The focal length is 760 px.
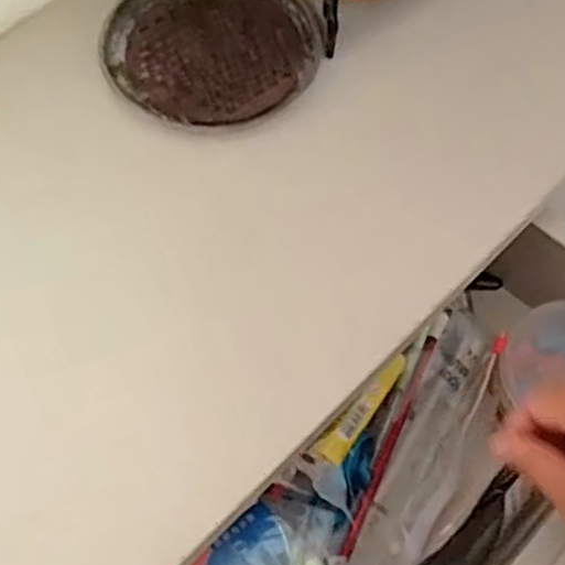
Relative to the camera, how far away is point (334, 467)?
1.687ft

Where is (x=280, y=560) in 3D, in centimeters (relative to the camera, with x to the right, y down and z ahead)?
(-0.1, 17.4, 45.7)

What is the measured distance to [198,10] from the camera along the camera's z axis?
61.1 cm

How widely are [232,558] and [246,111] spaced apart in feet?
1.016

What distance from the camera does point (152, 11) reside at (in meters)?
0.608

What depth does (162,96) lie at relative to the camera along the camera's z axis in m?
0.568

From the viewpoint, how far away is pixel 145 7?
0.611 meters

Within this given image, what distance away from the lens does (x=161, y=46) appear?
593 mm

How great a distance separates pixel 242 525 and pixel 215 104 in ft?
0.953

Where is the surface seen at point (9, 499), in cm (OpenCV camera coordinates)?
(-18.7, 15.2, 52.8)

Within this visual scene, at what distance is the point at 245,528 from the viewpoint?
1.545 feet

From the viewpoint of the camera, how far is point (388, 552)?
1.699 feet

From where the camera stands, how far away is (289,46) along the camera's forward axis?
59.0 centimetres

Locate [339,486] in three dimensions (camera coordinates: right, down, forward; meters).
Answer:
(0.040, 0.143, 0.514)
